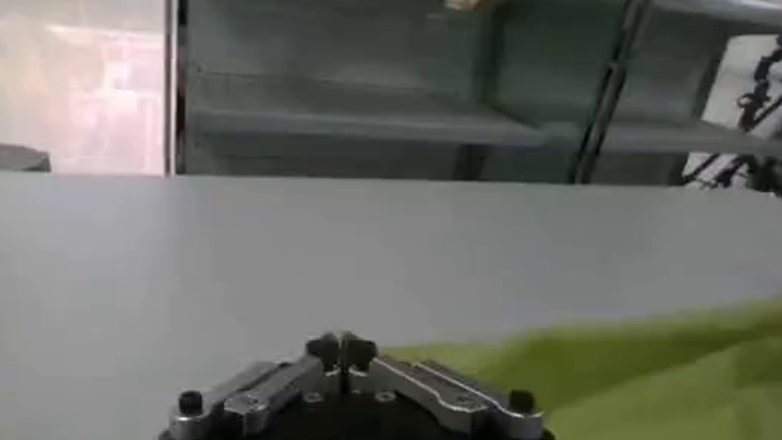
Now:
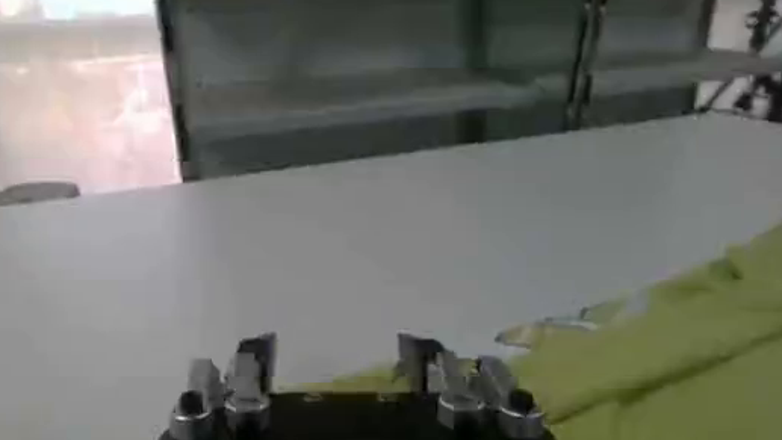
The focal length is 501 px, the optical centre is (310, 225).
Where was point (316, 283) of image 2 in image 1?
[355, 335]
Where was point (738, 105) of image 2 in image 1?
[719, 179]
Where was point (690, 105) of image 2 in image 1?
[678, 172]
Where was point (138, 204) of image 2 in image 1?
[127, 195]
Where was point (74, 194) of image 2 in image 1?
[46, 166]
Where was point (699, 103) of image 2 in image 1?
[686, 172]
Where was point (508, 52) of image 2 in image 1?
[518, 91]
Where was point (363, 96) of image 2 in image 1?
[372, 110]
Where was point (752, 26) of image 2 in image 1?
[744, 106]
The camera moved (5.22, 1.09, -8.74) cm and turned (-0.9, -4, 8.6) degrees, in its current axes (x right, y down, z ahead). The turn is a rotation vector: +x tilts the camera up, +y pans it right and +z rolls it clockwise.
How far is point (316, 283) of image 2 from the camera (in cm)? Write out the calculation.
Same point in image 1: (355, 335)
Lens distortion: small
With the camera's turn undone = (355, 335) rotated by (0.9, 4, -8.6) degrees = (406, 317)
Parallax in x = 406 - 316 = 90 px
Pixels from centre = 406 - 310 = 96 px
Depth = (focal length * move right - pixels from centre * move ahead) / parallax = (501 * 5.22 - 96 * (-8.74)) / 90 = (2615.22 - (-839.04)) / 90 = 3454.26 / 90 = 38.4 cm
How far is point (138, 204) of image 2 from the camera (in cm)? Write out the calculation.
Same point in image 1: (127, 195)
Lens distortion: small
With the camera's turn undone = (127, 195) rotated by (0.9, 4, -8.6) degrees = (163, 212)
Parallax in x = 163 - 138 = 25 px
Pixels from centre = 163 - 310 = -147 px
Depth = (focal length * move right - pixels from centre * move ahead) / parallax = (501 * 5.22 - (-147) * (-8.74)) / 25 = (2615.22 - 1284.78) / 25 = 1330.44 / 25 = 53.2 cm
